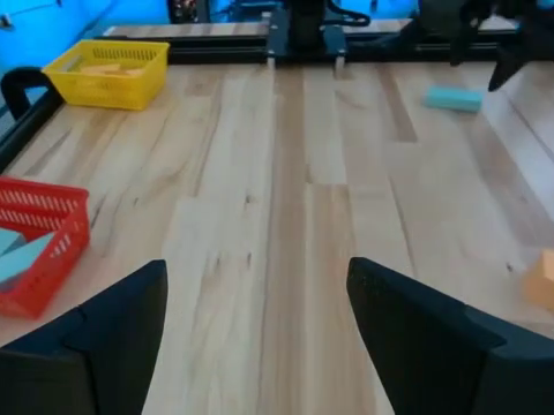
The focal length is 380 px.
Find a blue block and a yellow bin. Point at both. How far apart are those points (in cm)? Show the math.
Blue block: at (451, 98), depth: about 47.2 cm
Yellow bin: at (125, 91), depth: about 51.2 cm
Difference across the image: about 42.6 cm
Depth difference = 51.2 - 47.2 = 4.0 cm
Total distance = sqrt(difference across the image^2 + depth difference^2) = sqrt(42.6^2 + 4.0^2) = 42.8 cm
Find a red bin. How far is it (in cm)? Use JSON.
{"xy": [32, 208], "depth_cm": 35.5}
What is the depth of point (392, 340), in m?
0.08
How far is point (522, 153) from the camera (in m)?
0.41
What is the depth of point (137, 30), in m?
0.76
